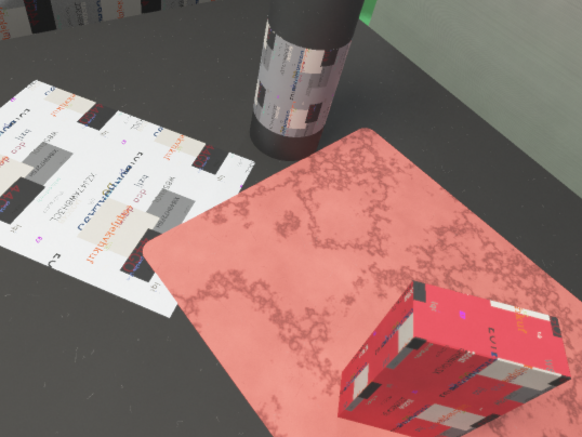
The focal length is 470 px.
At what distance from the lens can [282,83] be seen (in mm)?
468

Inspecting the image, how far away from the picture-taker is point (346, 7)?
0.402 m

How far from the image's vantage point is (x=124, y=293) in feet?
1.380

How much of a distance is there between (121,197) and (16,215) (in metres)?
0.099

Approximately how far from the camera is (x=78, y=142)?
1.679 ft

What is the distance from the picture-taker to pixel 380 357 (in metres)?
0.317

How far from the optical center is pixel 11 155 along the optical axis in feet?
1.589

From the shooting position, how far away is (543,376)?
0.899 feet

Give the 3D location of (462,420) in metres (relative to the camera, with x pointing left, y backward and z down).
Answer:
(-0.120, -0.348, 0.140)

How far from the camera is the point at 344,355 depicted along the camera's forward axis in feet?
1.402

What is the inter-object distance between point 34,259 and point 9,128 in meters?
0.181

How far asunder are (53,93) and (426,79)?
0.527 m

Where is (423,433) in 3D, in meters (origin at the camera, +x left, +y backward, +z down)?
(-0.102, -0.385, 0.166)

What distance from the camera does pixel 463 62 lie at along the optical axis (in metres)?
0.908

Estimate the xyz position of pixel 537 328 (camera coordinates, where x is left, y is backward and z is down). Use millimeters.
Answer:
(-142, -284, 62)
